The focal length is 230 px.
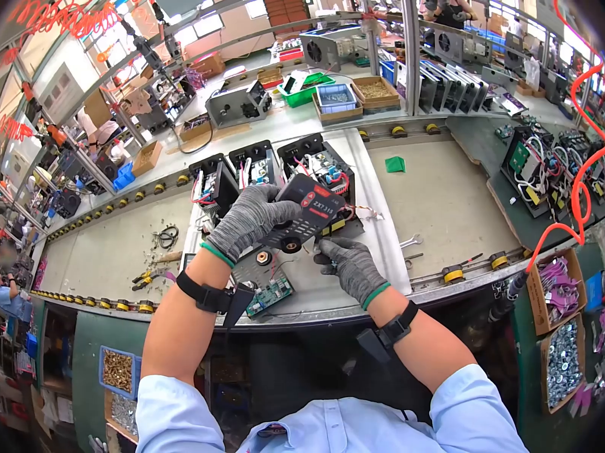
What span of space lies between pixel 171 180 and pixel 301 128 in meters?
0.62

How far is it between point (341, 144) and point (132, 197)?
3.332 ft

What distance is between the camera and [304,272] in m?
0.52

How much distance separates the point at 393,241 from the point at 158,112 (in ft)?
4.85

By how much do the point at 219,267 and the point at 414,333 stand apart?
306 mm

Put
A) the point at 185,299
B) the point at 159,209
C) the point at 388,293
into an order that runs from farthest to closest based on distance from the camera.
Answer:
the point at 159,209, the point at 388,293, the point at 185,299

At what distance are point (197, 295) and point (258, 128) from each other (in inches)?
31.29

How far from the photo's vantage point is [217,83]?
150.4 cm

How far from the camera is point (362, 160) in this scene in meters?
0.66

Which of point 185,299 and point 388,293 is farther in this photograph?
point 388,293

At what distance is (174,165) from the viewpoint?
909 millimetres

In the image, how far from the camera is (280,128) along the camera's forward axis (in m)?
0.85

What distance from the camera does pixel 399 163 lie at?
706 millimetres

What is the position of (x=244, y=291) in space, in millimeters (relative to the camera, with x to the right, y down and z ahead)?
(-85, 96, 329)

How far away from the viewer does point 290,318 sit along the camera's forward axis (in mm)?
456

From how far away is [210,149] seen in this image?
902 millimetres

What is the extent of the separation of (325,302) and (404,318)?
19.0 centimetres

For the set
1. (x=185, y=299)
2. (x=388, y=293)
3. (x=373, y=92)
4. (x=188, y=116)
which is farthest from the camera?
(x=188, y=116)

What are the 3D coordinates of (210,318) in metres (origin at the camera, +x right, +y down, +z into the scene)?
(-0.132, 0.133, 0.298)

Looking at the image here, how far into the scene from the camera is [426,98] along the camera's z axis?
71.5cm

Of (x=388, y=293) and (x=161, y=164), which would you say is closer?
(x=388, y=293)

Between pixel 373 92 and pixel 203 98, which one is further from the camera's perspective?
pixel 203 98

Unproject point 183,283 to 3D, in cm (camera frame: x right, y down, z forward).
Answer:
(-16.3, 7.8, 28.2)
